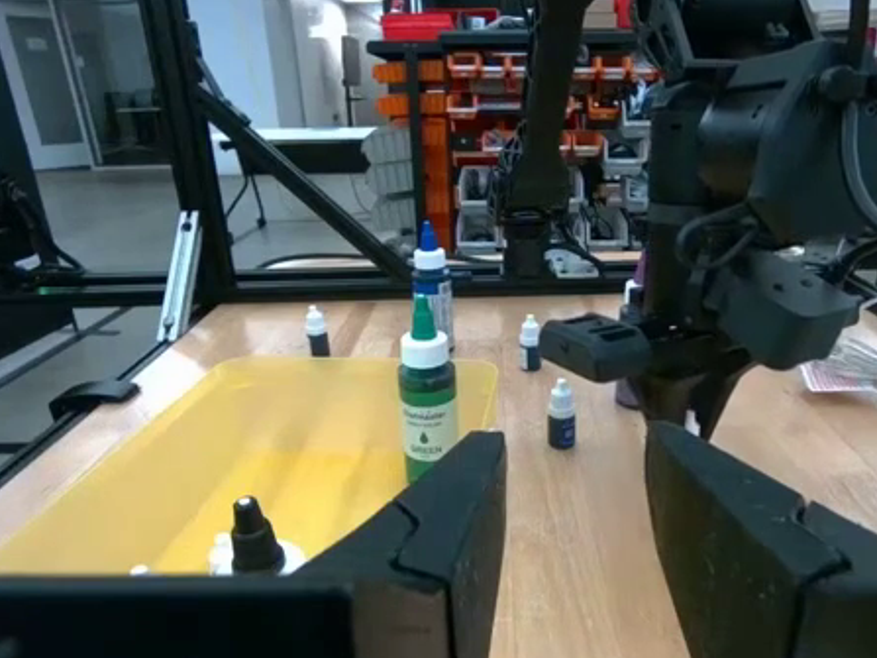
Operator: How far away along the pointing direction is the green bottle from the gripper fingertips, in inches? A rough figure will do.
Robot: About 9 in.
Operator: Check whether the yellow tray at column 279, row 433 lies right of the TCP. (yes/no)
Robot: No.
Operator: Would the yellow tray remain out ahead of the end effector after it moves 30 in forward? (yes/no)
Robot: No.
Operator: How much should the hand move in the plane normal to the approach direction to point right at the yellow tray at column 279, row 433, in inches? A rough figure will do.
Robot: 7 in left, 6 in down.
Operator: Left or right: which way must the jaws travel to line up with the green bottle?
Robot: Left.
